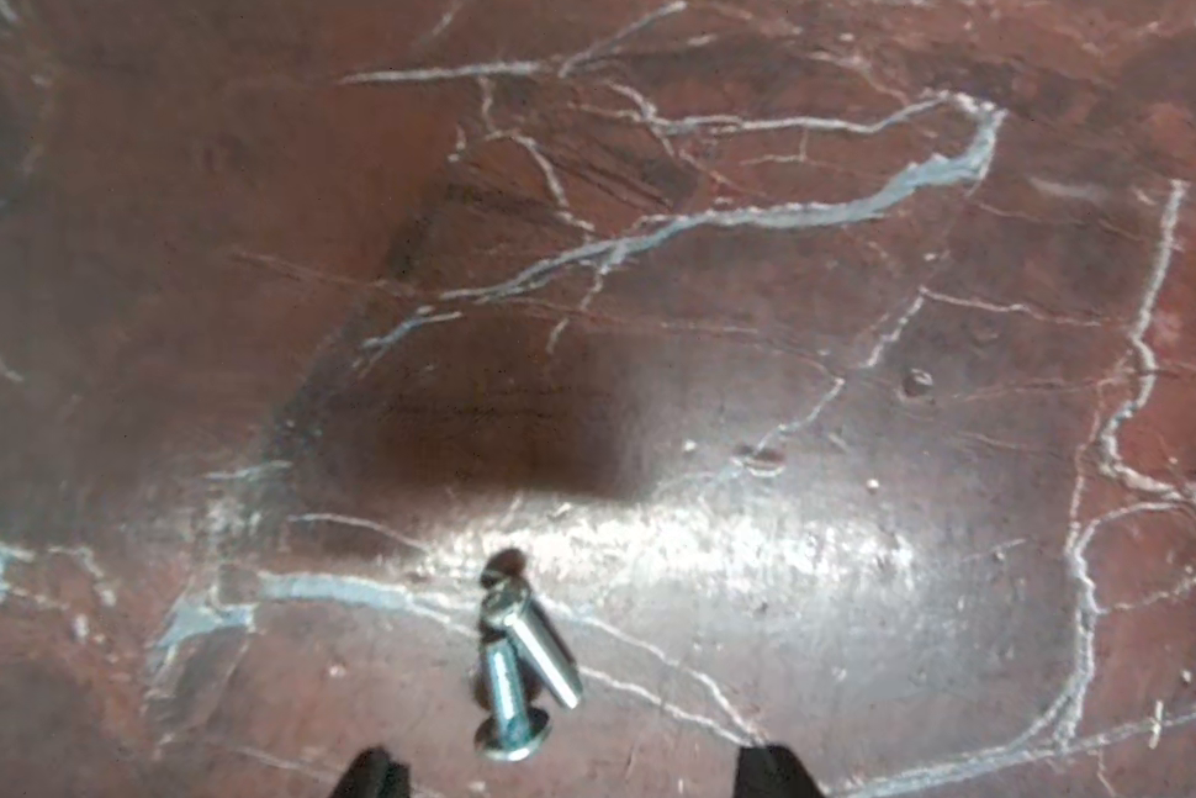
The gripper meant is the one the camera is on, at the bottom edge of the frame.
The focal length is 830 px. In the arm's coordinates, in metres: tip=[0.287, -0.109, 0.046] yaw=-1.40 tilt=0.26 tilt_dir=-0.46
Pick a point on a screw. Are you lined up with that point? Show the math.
Screw: pixel (511, 733)
Where the gripper would land: (539, 612)
Gap right in the picture ≈ -0.005 m
Gap up in the picture ≈ -0.018 m
Picture right, in the arm's axes = (cos(yaw), sin(yaw)) = (cos(-1.40), sin(-1.40)) = (0.170, -0.985)
Picture up, in the arm's axes = (-sin(yaw), cos(yaw)) = (0.985, 0.170)
Move = gap right · picture right + gap up · picture up = -0.005 · (0.170, -0.985) + (-0.018) · (0.985, 0.170) = (-0.019, 0.002) m
Target = tip + move = (0.287, -0.109) + (-0.019, 0.002) = (0.268, -0.107) m
Length of the move = √((-0.019)² + 0.002²) = 0.019 m
Lined up (within 0.02 m)? 0.019 < 0.02, so yes
